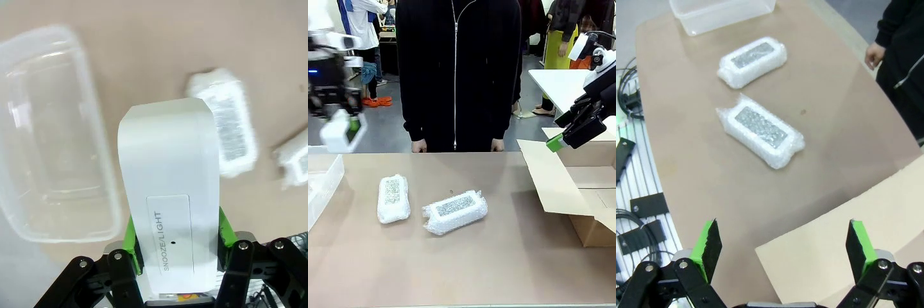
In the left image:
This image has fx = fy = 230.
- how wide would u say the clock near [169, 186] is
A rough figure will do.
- 0.04 m.
